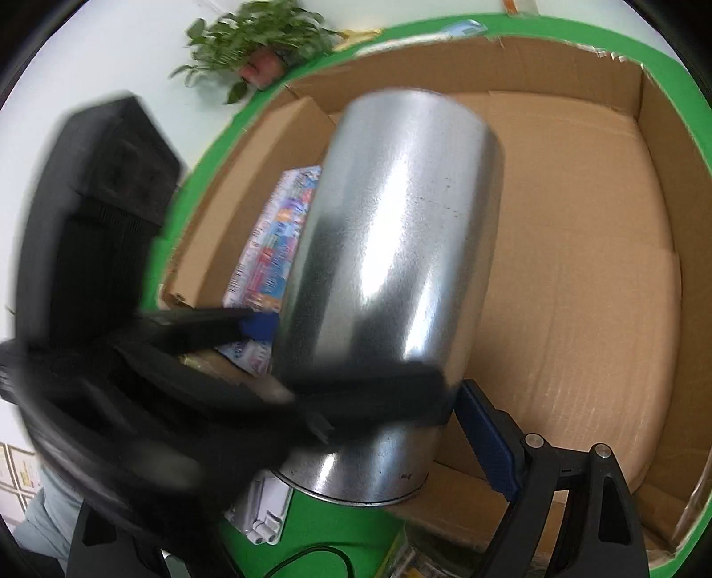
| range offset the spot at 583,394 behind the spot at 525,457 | 5.2 centimetres |
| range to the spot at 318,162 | 30.2 centimetres |
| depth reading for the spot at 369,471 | 8.8 centimetres |
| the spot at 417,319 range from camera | 8.7 centimetres |
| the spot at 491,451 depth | 7.7 centimetres |
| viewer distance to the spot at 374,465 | 8.8 centimetres |
